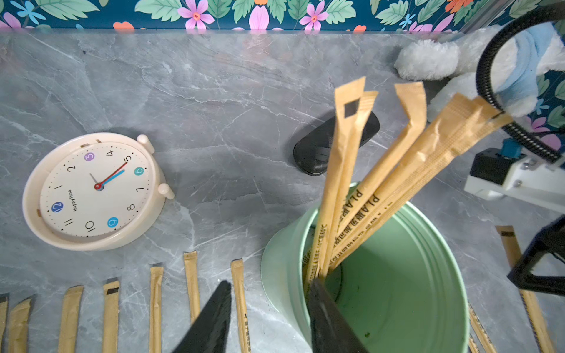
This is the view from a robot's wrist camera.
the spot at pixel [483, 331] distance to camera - 0.263 metres
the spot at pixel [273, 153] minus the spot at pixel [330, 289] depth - 0.076 metres
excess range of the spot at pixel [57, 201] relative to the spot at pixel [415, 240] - 0.067 metres
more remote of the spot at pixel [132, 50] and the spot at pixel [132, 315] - the spot at pixel [132, 50]
